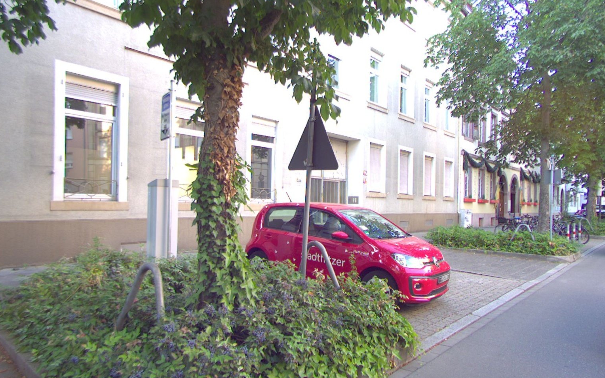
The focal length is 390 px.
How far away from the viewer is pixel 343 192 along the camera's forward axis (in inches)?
607

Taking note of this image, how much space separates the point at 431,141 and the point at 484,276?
12.5 metres

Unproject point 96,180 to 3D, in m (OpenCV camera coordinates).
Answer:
(-4.38, -0.17, 8.24)

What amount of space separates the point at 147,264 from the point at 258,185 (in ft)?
28.1

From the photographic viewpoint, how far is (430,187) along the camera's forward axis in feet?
66.3

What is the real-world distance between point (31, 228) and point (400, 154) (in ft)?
46.3

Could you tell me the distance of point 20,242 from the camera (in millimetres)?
6963

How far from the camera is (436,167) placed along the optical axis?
20339mm

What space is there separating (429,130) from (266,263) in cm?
1507

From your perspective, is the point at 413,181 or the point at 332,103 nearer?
the point at 332,103

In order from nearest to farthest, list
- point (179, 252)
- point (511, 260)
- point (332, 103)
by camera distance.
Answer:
point (332, 103)
point (179, 252)
point (511, 260)

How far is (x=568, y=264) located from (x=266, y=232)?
8.60 m

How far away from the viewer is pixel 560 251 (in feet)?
37.1

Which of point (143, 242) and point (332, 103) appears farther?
point (143, 242)

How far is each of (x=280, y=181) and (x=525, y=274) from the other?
6.77 metres

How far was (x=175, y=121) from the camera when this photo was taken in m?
13.0

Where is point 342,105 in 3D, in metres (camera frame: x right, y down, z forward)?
(0.32, -0.66, 3.26)

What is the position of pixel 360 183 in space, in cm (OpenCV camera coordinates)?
(224, -19, 1532)

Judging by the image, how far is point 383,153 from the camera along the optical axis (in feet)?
54.5

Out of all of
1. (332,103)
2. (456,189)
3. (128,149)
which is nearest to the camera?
(332,103)

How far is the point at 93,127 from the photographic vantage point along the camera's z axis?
46.9ft

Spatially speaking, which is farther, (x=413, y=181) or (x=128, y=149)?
(x=413, y=181)

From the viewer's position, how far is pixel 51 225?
7.34 m
